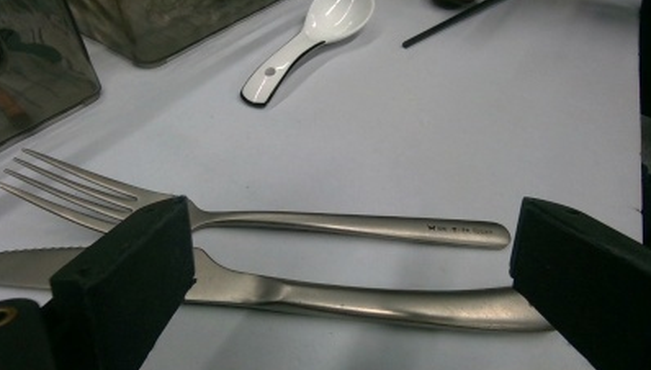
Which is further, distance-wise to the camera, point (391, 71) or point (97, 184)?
point (391, 71)

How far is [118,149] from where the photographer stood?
16.2cm

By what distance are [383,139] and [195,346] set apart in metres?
0.13

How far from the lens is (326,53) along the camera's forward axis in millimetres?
236

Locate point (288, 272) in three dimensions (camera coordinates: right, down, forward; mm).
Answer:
(-14, 33, 134)

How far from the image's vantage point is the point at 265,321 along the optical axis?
12.2 centimetres

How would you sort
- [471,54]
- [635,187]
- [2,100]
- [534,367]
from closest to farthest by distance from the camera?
[534,367] → [2,100] → [635,187] → [471,54]

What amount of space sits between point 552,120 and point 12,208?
28.1 centimetres

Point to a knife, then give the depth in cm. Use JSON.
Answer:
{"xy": [318, 295], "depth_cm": 12.6}

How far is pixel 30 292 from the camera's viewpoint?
116 mm

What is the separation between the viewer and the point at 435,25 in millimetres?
280

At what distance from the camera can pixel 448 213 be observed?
163mm

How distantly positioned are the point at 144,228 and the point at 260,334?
6.5cm

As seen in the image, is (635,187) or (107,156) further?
(635,187)

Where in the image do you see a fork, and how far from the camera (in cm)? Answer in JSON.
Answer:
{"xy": [301, 223], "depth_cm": 14.5}

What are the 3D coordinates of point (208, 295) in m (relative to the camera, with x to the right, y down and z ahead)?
(-0.041, 0.038, 0.122)

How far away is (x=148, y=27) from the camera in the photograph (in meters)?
0.19

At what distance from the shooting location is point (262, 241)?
0.463 feet

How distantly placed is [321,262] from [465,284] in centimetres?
5.8
